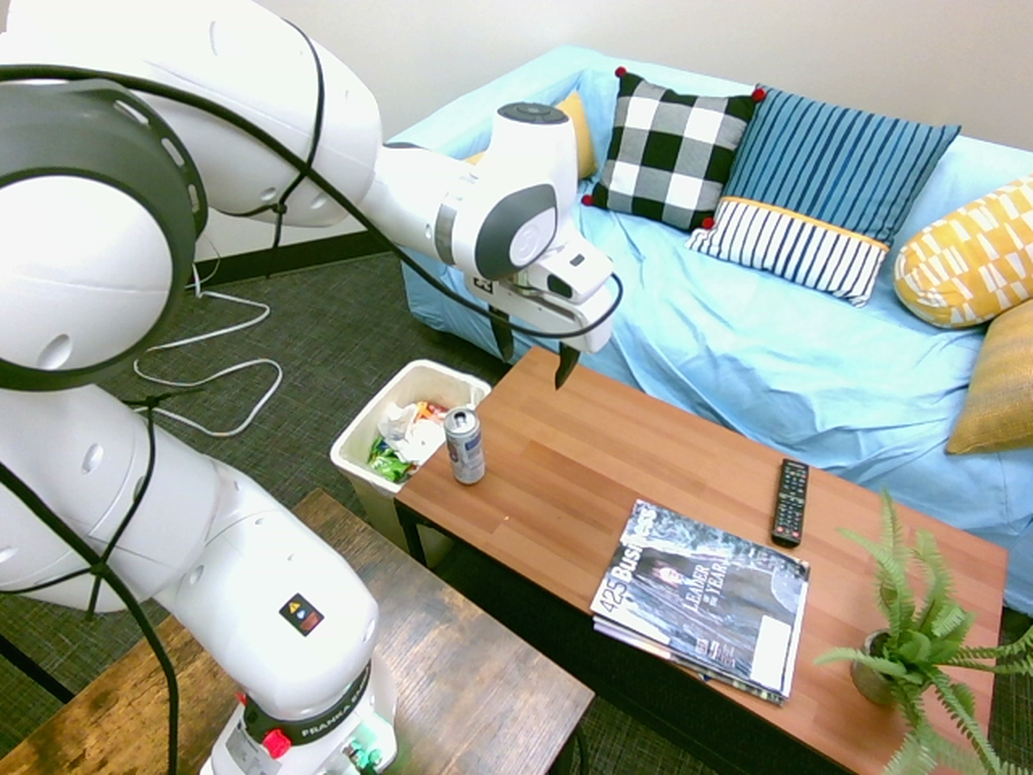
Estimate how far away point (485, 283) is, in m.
0.78
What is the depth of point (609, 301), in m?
0.70
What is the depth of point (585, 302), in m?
0.68
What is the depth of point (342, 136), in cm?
35.4
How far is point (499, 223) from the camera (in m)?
0.56
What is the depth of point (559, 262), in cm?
67.5
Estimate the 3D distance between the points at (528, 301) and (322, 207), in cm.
39.5
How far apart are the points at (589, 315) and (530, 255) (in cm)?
12.1
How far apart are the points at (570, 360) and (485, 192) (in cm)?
28.2
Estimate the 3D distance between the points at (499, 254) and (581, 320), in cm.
16.8
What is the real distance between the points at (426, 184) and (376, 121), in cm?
21.1
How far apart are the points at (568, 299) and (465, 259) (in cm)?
14.9
